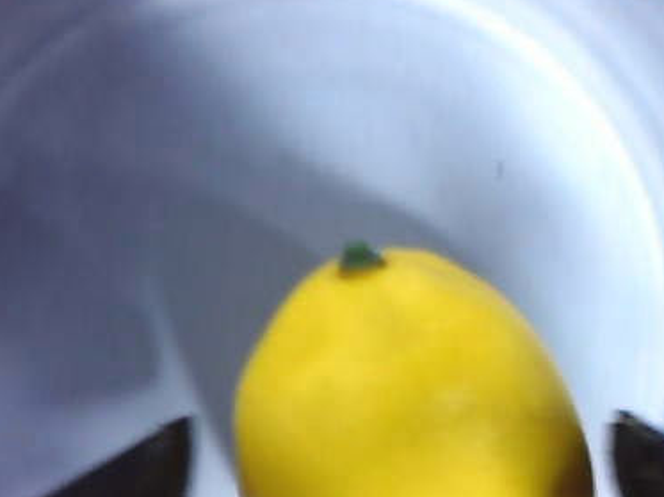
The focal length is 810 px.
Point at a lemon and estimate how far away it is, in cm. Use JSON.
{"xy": [421, 472], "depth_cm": 11.3}
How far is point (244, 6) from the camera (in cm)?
19.9
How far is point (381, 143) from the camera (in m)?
0.21
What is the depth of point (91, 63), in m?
0.18
